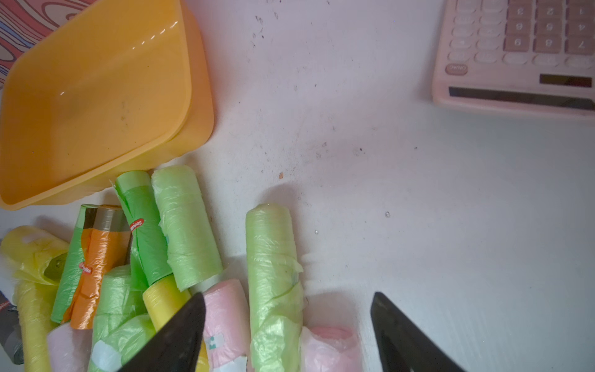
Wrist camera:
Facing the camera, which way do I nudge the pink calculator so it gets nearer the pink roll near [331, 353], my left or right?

right

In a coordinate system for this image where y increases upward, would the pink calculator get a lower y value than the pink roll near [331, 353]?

no

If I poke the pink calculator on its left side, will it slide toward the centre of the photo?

no

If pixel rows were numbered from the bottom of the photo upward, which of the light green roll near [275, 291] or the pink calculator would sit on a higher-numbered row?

the pink calculator

